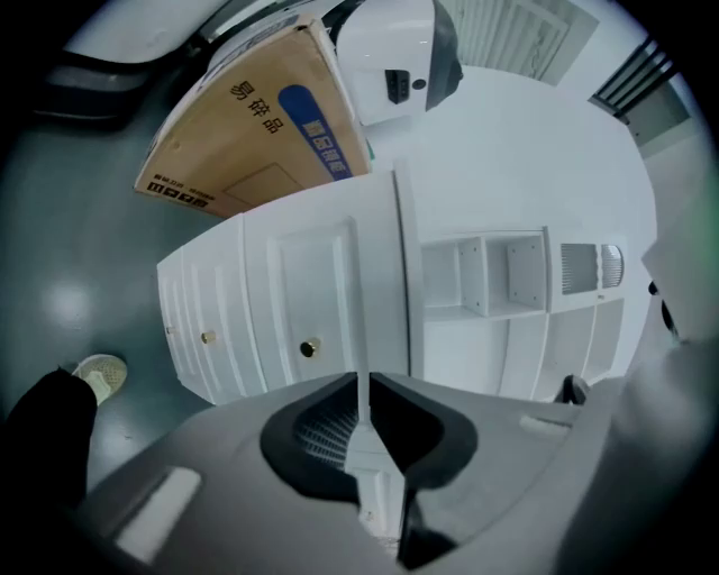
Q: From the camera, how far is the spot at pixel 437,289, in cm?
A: It's roughly 69.8 cm from the lens.
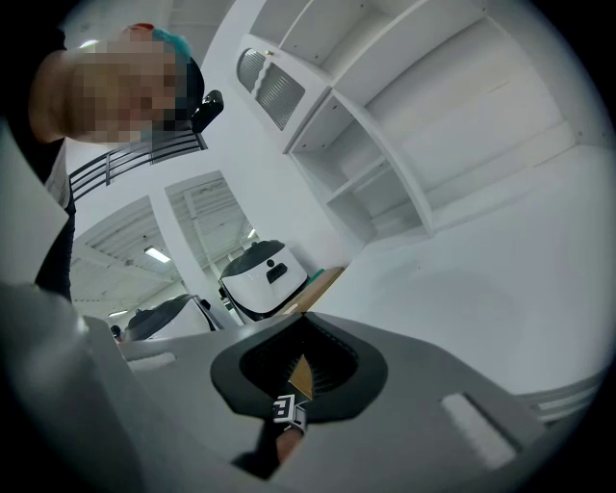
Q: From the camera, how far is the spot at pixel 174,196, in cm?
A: It's roughly 170.1 cm from the lens.
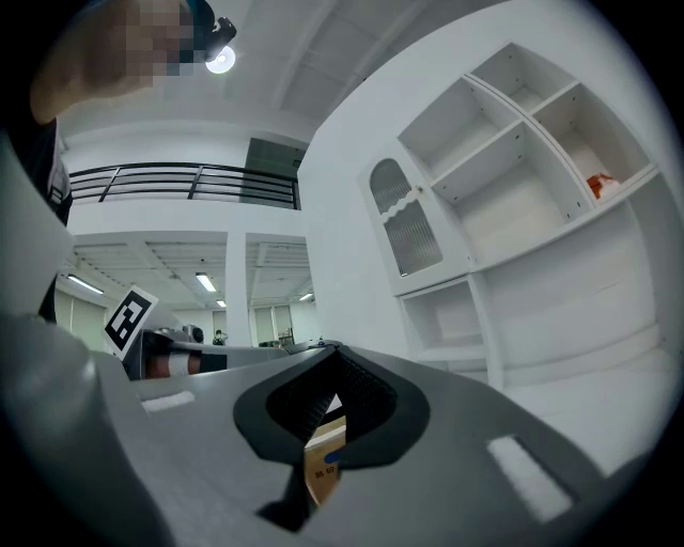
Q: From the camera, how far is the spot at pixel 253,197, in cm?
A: It's roughly 214.8 cm from the lens.
